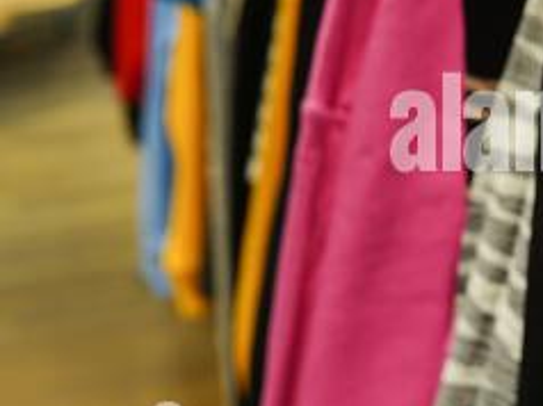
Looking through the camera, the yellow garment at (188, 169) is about 2.65 metres away.
